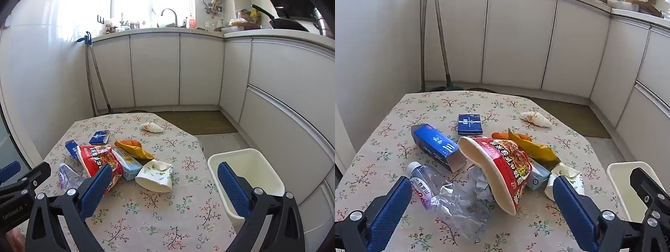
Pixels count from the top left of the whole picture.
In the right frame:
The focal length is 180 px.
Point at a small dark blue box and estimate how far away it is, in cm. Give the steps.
Pixel: (469, 124)
Edge pixels: (457, 124), (481, 124)
Size in the image = 481 - 457 = 24 px
Physical size ≈ 5.6 cm
Depth = focal length * physical size / size in the image = 180 * 5.6 / 24 = 42.0 cm
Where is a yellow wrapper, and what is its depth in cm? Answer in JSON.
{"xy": [534, 147], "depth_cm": 35.2}
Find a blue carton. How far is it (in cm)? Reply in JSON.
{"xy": [436, 147], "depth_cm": 33.0}
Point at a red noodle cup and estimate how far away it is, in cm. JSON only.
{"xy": [503, 172], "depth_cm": 24.4}
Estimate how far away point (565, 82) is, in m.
1.107
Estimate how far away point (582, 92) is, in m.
1.139
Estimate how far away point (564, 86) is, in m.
1.126
